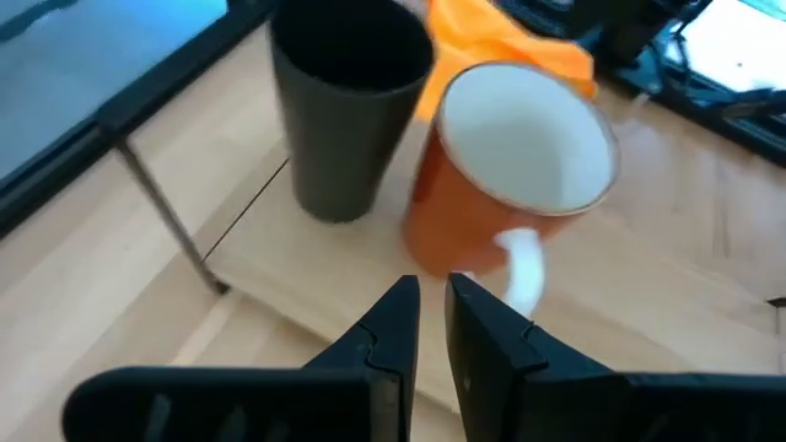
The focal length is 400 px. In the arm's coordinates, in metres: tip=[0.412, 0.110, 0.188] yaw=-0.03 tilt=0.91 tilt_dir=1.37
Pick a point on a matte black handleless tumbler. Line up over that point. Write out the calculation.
Matte black handleless tumbler: at (353, 49)
Where the gripper would land: (352, 394)
Gap right in the image ~ -0.026 m
Gap up in the image ~ 0.157 m
Image right, in the arm's axes = (cos(yaw), sin(yaw)) = (cos(-0.03), sin(-0.03)) = (1.000, -0.030)
Image up, in the arm's axes = (-sin(yaw), cos(yaw)) = (0.030, 1.000)
Move = gap right * image right + gap up * image up = -0.026 * (1.000, -0.030) + 0.157 * (0.030, 1.000) = (-0.021, 0.158) m
Goal = tip + move = (0.412, 0.110) + (-0.021, 0.158) = (0.391, 0.268) m
Distance to move = sqrt((-0.021)**2 + 0.158**2) = 0.159 m
Already lined up (within 0.02 m)? 0.159 >= 0.02, so no
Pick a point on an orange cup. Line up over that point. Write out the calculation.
Orange cup: at (520, 161)
Where the gripper would land: (352, 394)
Gap right in the image ~ 0.053 m
Gap up in the image ~ 0.079 m
Image right, in the arm's axes = (cos(yaw), sin(yaw)) = (cos(-0.03), sin(-0.03)) = (1.000, -0.030)
Image up, in the arm's axes = (-sin(yaw), cos(yaw)) = (0.030, 1.000)
Move = gap right * image right + gap up * image up = 0.053 * (1.000, -0.030) + 0.079 * (0.030, 1.000) = (0.055, 0.077) m
Goal = tip + move = (0.412, 0.110) + (0.055, 0.077) = (0.467, 0.187) m
Distance to move = sqrt(0.055**2 + 0.077**2) = 0.095 m
Already lined up (within 0.02 m)? 0.095 >= 0.02, so no
